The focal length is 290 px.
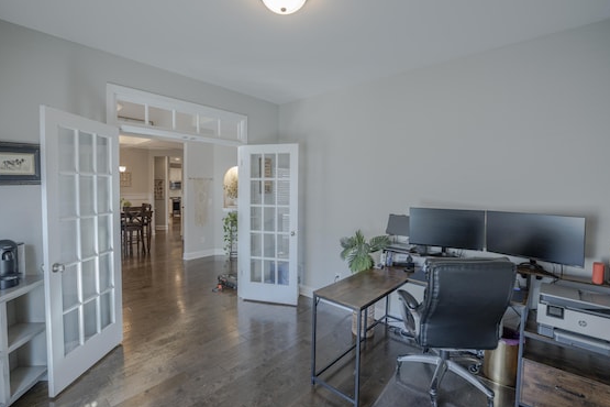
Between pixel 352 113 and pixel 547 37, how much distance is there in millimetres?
1881

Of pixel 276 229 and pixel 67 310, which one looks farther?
pixel 276 229

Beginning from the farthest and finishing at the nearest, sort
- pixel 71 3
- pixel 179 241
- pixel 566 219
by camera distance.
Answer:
pixel 179 241
pixel 566 219
pixel 71 3

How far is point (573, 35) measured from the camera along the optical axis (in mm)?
2414

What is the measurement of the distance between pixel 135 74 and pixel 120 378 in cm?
279

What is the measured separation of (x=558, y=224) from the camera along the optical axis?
2311 mm

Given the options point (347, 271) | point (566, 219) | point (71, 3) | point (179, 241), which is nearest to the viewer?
point (71, 3)

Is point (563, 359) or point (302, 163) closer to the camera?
point (563, 359)

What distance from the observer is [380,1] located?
2.00 m

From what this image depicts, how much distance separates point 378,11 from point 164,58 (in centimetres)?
206

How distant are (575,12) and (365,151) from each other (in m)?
2.02

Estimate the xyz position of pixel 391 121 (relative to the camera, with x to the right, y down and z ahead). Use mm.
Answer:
(989, -948, 3405)

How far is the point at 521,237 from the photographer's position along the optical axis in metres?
2.47

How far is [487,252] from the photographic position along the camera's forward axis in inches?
109

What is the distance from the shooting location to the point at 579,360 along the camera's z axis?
2.18 meters

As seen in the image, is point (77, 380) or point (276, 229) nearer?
point (77, 380)

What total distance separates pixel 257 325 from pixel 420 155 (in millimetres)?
2615

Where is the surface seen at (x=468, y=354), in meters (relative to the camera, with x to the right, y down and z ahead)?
(1.53, 1.41, 2.86)

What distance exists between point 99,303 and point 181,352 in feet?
2.86

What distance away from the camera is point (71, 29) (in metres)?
2.25

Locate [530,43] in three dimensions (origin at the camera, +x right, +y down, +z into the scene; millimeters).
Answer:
(1922, -1375, 2579)

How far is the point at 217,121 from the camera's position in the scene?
372cm

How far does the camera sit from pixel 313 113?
13.4 feet
